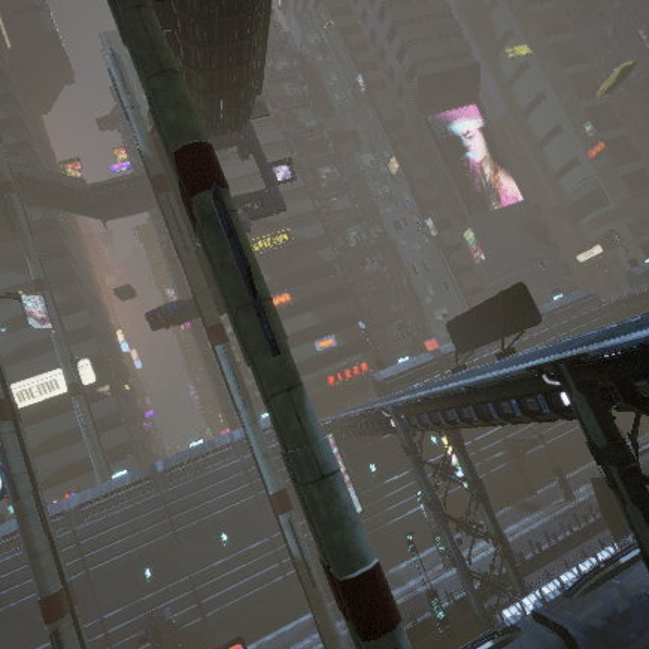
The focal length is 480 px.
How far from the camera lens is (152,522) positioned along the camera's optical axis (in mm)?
33201

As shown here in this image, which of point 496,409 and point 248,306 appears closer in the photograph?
point 248,306

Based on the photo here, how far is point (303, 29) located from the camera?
6195 centimetres

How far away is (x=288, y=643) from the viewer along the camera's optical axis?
30.5 meters

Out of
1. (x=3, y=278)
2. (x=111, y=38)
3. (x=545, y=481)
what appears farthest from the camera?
(x=111, y=38)

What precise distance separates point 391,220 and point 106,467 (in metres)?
40.2

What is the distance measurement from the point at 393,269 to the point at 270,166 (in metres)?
32.9

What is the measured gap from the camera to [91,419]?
37394mm

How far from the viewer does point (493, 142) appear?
63.0m

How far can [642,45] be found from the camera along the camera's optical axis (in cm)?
7864

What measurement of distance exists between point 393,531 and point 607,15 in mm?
90569

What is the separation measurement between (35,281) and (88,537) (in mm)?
20243

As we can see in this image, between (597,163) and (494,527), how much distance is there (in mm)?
69983

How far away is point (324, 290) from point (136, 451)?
25.4m

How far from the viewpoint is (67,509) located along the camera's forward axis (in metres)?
32.9

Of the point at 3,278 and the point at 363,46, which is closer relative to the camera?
the point at 3,278

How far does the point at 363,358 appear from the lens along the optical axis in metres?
50.3

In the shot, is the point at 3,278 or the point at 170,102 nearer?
the point at 170,102

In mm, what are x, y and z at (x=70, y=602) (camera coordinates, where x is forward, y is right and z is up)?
(21302, -11449, -12550)

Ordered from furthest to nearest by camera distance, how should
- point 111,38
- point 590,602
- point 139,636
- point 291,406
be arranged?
point 111,38, point 139,636, point 590,602, point 291,406

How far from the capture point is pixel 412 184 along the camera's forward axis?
2446 inches

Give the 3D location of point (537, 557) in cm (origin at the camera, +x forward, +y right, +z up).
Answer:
(2740, 1231, -1346)

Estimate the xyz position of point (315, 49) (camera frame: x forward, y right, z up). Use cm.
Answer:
(6151, -115, 3497)
